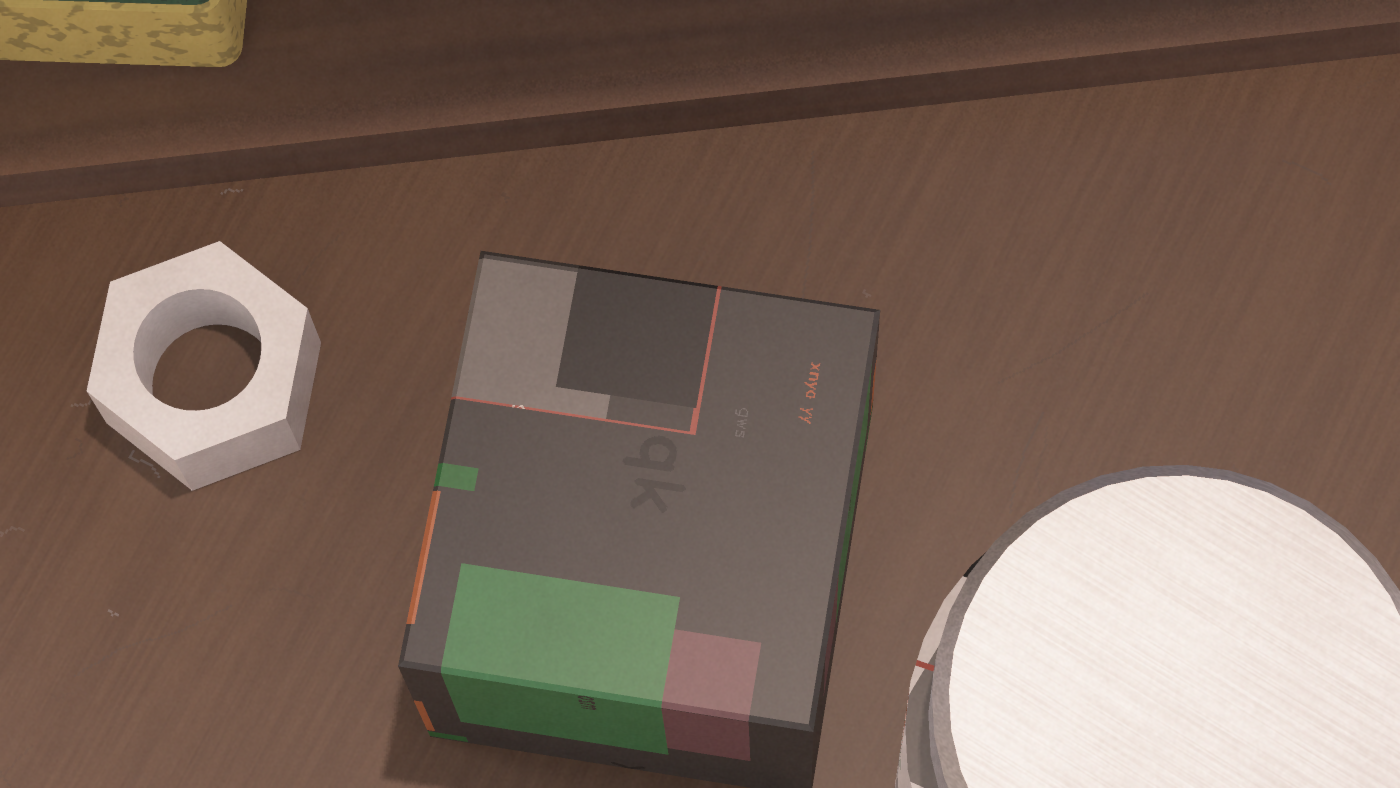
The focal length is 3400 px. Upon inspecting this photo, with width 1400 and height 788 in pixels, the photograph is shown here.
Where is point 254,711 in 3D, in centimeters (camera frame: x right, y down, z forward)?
(-7.0, 5.0, 53.6)

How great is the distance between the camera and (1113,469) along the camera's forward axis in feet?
1.790

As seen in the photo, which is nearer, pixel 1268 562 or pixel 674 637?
pixel 1268 562

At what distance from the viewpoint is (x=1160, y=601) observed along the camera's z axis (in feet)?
1.374

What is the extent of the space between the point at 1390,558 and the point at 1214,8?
94mm

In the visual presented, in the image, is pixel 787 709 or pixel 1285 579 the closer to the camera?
pixel 1285 579

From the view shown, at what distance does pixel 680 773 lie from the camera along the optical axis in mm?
528

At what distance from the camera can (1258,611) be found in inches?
16.46

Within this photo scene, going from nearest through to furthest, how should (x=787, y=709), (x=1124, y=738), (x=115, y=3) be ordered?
(x=1124, y=738), (x=787, y=709), (x=115, y=3)

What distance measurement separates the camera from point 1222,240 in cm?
55.7

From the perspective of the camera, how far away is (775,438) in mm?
498

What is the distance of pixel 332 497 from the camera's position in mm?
547

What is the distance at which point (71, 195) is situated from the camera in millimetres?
563

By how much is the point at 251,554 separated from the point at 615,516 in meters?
0.078

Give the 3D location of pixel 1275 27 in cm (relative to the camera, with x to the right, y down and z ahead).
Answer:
(9.4, -6.0, 55.4)

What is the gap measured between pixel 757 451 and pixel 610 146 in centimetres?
8.7

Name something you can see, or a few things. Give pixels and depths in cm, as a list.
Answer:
- box (642, 522): 49.4 cm

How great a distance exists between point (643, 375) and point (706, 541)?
0.089ft
